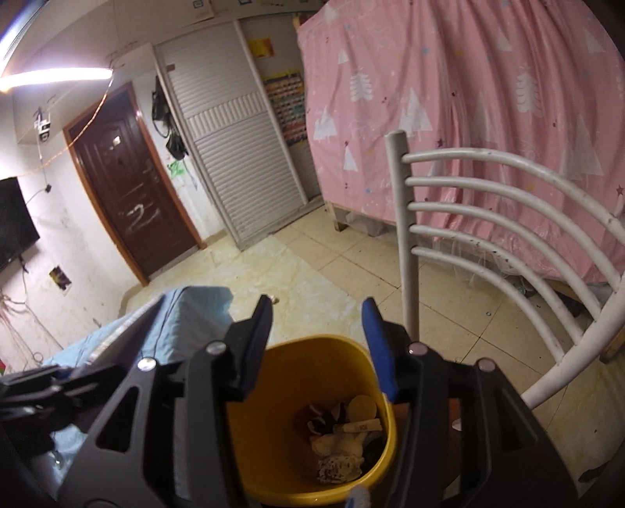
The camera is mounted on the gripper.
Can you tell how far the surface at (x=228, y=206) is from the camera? 1.89 m
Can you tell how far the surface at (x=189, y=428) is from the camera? 0.04 m
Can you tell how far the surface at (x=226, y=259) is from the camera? 2.05 m
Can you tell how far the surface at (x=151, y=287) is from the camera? 2.10 m
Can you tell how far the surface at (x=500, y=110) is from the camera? 0.58 m
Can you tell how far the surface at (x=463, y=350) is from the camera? 0.77 m
